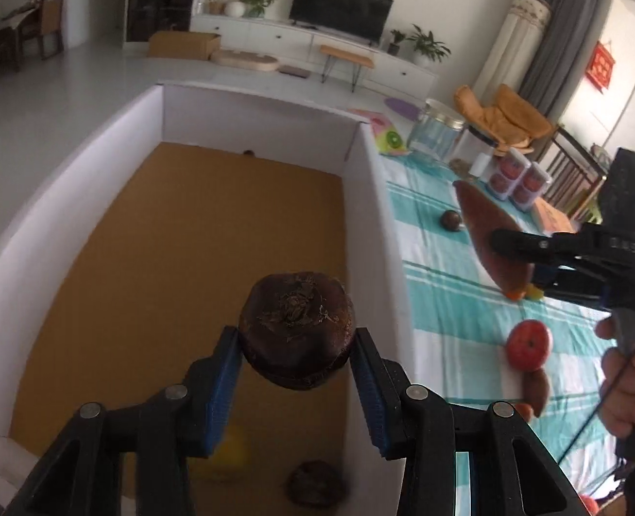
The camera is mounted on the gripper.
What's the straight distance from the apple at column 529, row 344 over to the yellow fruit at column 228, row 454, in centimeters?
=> I get 34.6 centimeters.
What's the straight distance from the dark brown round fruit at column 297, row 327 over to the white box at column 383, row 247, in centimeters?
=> I get 14.3 centimeters.
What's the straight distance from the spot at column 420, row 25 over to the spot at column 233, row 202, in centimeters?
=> I get 287.6 centimeters.
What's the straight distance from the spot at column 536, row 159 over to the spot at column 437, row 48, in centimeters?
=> I get 134.6 centimeters.
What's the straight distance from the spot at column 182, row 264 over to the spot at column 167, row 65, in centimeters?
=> I get 253.1 centimeters.
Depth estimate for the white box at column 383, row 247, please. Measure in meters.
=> About 0.232 meters from the camera.
